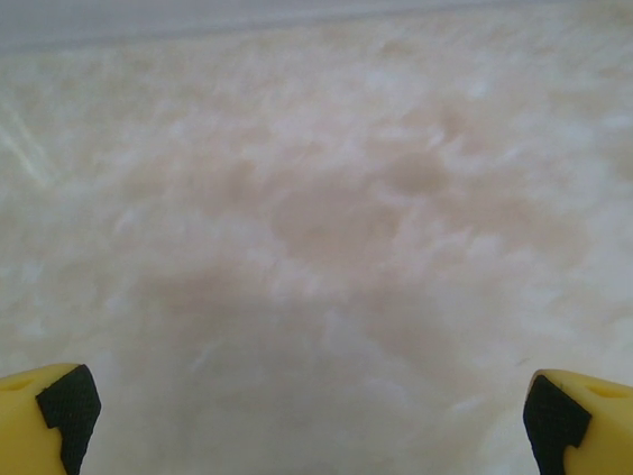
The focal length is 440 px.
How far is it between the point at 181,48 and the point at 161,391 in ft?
0.99

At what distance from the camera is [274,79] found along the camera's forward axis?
1.117 feet

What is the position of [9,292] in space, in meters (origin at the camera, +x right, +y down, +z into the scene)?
(-0.167, 0.030, 0.233)

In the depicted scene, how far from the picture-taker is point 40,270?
241 mm

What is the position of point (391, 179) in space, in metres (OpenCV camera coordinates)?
(0.045, -0.036, 0.269)

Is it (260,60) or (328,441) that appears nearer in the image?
(328,441)

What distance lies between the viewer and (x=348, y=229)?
247mm

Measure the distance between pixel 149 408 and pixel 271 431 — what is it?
5.5 centimetres

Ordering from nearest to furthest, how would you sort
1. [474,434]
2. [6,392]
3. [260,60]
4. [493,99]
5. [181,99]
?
[6,392], [474,434], [493,99], [181,99], [260,60]

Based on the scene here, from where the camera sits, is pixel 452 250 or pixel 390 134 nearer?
pixel 452 250

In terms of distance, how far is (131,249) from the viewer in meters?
0.25

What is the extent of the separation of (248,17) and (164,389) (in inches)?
13.68

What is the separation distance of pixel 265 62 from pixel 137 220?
0.581 ft

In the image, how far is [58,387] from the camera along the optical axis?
0.08m

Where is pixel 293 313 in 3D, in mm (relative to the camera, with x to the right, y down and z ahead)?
(-11, 37, 217)

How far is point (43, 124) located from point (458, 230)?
30.7cm

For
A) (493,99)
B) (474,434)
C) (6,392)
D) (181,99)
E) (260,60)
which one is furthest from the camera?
(260,60)

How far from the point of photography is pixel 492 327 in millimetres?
208

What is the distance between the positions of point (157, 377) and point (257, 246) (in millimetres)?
83

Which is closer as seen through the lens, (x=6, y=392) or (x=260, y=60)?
(x=6, y=392)

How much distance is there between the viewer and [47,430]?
0.256 feet

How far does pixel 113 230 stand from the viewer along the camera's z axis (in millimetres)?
256

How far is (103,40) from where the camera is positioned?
1.302 ft
